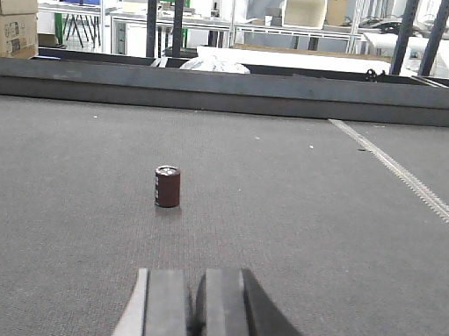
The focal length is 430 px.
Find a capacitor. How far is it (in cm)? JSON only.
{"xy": [167, 187], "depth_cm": 48.9}
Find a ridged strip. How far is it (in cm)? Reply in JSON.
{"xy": [405, 176], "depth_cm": 65.1}
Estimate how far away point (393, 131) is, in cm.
89.3
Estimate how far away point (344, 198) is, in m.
0.559
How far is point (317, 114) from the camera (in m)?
0.985
